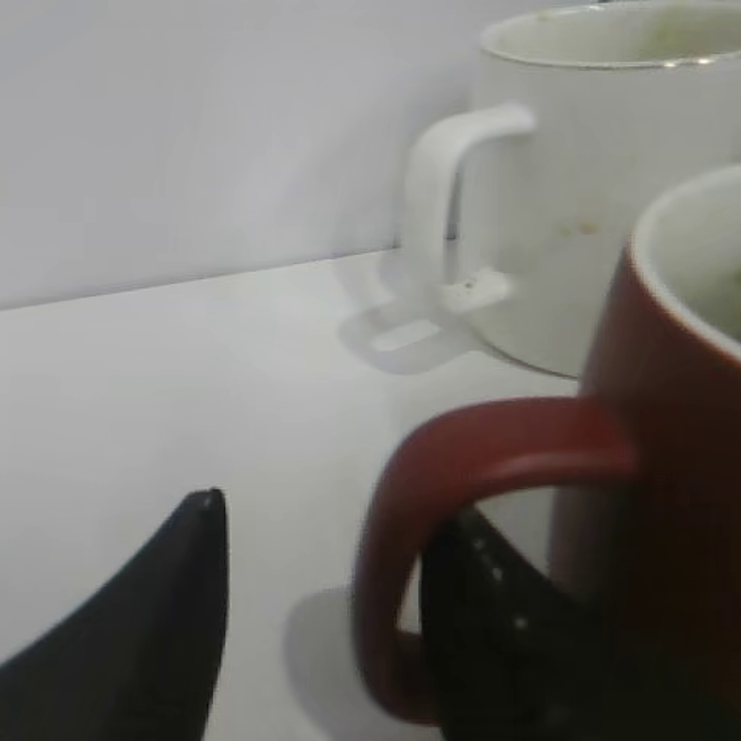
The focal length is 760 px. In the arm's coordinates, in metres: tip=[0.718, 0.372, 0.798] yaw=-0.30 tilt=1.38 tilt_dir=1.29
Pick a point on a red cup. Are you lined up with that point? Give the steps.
Red cup: at (707, 494)
Going straight down, the gripper lands at: (333, 709)
Error right in the image ≈ 0.045 m
Error up in the image ≈ -0.017 m, ignoring height (the point only appears above the landing spot because of the viewpoint)
Image right, in the arm's axes = (cos(yaw), sin(yaw)) = (cos(-0.30), sin(-0.30)) = (0.955, -0.296)
Image up, in the arm's axes = (-sin(yaw), cos(yaw)) = (0.296, 0.955)
Move = error right × image right + error up × image up = 0.045 × (0.955, -0.296) + (-0.017) × (0.296, 0.955) = (0.038, -0.030) m
Target = tip + move = (0.718, 0.372) + (0.038, -0.030) = (0.756, 0.342) m
Length of the move = √(0.038² + (-0.030)²) = 0.048 m
Lined up (within 0.02 m)? 0.048 ≥ 0.02, so no
